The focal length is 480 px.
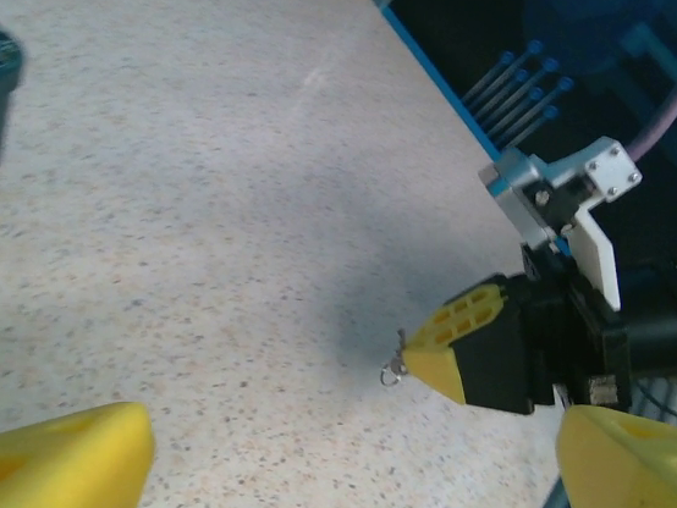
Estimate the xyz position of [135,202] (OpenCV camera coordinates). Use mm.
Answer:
(-126, -32, 297)

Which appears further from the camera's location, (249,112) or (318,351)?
(249,112)

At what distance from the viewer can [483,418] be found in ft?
1.237

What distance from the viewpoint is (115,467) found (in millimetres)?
82

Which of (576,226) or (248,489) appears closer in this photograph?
(576,226)

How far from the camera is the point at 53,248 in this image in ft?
0.822

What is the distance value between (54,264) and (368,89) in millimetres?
437

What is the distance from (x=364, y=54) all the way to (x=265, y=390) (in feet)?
1.656

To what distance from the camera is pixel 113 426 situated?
8.1 centimetres

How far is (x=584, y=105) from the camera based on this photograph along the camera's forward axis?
0.673 m

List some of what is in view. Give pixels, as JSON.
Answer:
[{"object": "key", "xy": [392, 370]}]

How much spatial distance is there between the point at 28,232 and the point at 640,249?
71.9cm

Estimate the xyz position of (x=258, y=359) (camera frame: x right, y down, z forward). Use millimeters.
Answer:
(-48, 64, 287)

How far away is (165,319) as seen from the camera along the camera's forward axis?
26.6cm

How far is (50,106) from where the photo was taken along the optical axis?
0.975ft

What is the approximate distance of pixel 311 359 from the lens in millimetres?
310

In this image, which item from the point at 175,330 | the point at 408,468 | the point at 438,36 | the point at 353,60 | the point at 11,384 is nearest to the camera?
the point at 11,384

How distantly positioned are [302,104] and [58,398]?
34.8cm
